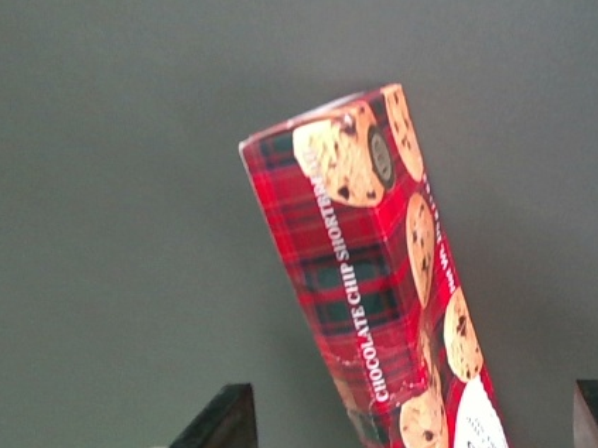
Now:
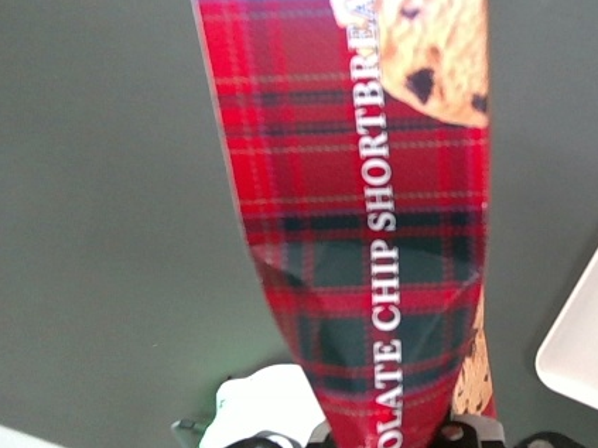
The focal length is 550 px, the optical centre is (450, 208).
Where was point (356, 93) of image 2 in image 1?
moved
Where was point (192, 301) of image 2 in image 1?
[50, 428]
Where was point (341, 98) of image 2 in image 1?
moved
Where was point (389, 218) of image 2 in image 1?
moved
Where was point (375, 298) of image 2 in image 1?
moved
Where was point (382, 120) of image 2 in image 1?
moved
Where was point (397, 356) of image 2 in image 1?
moved
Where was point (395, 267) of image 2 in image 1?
moved
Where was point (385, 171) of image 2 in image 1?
moved
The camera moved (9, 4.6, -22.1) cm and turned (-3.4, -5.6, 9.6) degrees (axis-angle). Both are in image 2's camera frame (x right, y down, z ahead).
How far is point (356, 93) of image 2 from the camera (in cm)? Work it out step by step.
Same point in image 1: it moved, so can't triangulate
Estimated depth ≈ 7.7 cm
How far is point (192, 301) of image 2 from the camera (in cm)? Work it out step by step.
Same point in image 1: (50, 428)
Lens distortion: small
Without the rotation = (50, 428) rotated by (3.4, 5.6, -9.6) degrees = (170, 433)
Disparity in y = 433 − 301 = 132 px
Pixels from centre = 433 − 208 = 225 px
Depth = (focal length × move down − pixels from centre × move ahead) / disparity = (550 × 4.6 − 225 × (-22.1)) / 132 = (2530 − (-4972.5)) / 132 = 7502.5 / 132 = 56.8 cm
